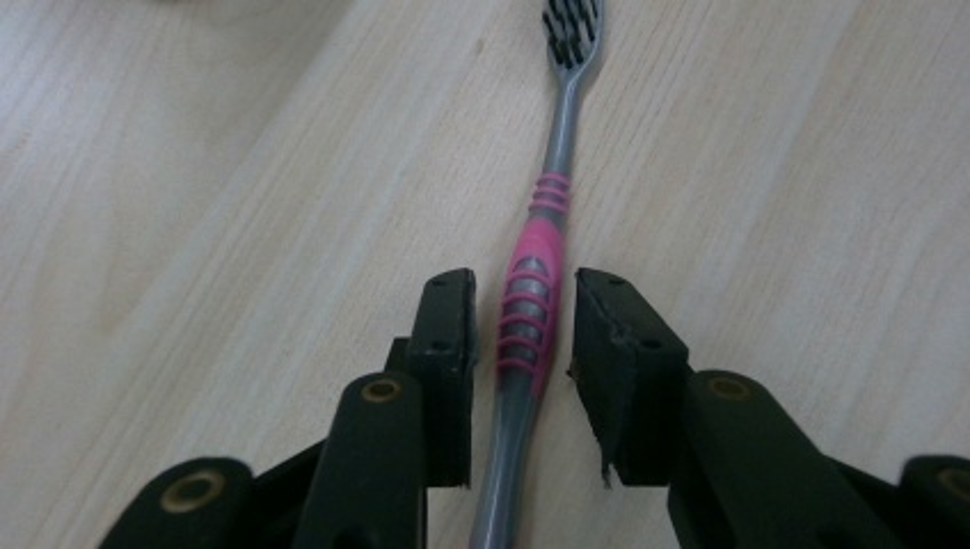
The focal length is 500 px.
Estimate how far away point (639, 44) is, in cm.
12.2
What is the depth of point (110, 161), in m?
0.134
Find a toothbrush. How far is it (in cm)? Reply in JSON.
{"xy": [515, 401], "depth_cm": 9.5}
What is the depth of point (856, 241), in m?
0.114
